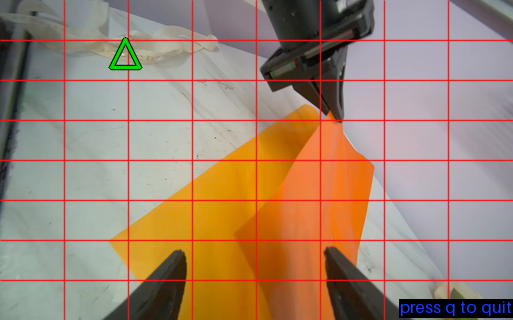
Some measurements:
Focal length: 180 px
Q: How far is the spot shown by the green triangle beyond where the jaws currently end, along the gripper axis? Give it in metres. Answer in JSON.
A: {"value_m": 0.280}
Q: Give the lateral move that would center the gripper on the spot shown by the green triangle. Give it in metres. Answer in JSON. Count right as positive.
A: {"right_m": -0.209}
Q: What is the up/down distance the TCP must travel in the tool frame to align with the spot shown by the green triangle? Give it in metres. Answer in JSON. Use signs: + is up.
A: {"up_m": 0.096}
